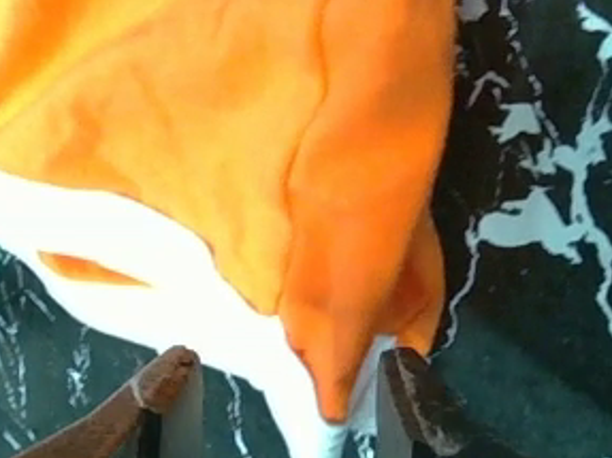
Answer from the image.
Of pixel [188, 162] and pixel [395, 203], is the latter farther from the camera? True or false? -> false
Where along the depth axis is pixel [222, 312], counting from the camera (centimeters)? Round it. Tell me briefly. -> 19 centimeters from the camera.
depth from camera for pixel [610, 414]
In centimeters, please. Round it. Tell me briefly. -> Approximately 15 centimeters.
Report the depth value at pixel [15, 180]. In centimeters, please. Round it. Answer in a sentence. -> Pixel [15, 180] sits about 22 centimeters away.
